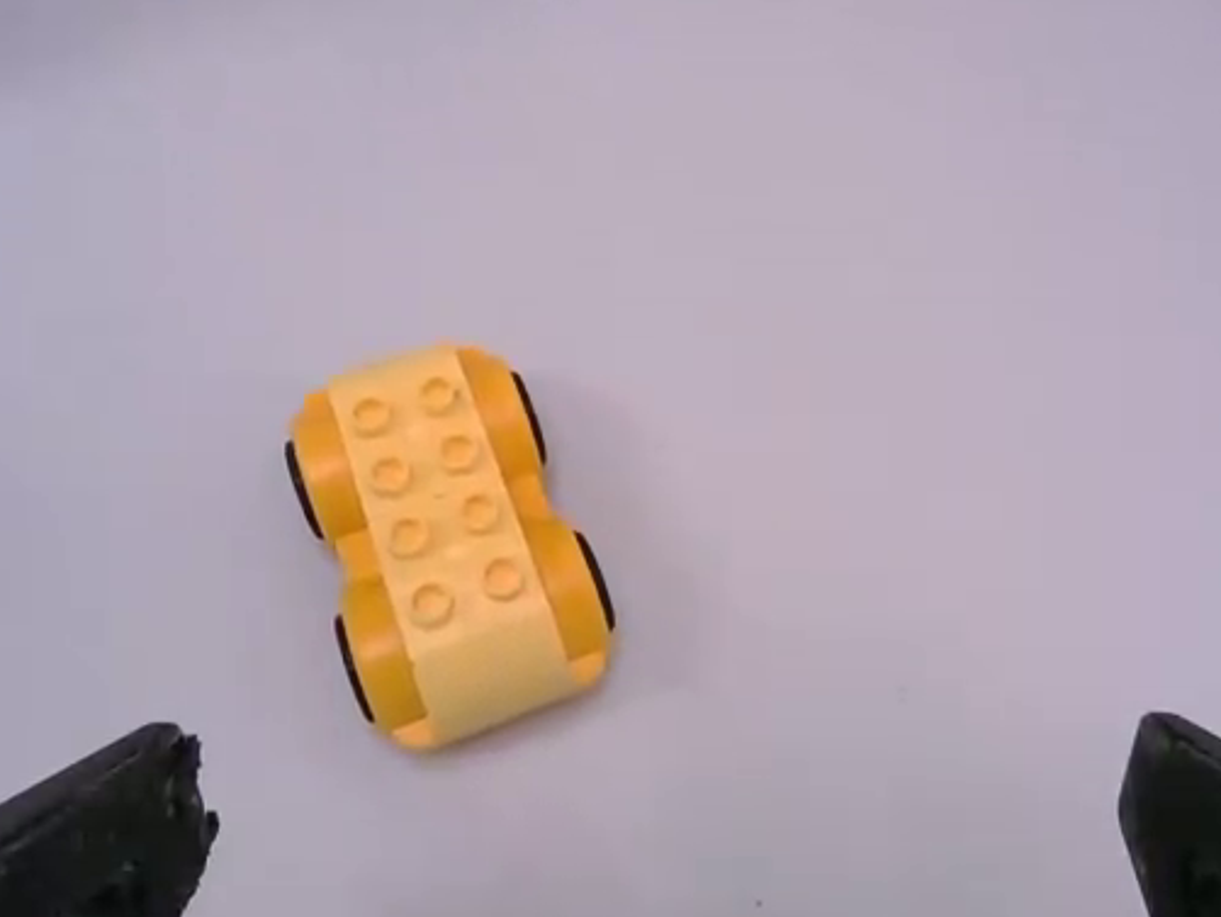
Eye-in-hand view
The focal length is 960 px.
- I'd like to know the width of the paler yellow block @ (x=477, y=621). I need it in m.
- Roughly 0.050 m
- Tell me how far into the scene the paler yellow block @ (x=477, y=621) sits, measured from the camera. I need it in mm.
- Roughly 202 mm
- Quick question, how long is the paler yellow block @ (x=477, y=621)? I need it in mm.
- Roughly 87 mm
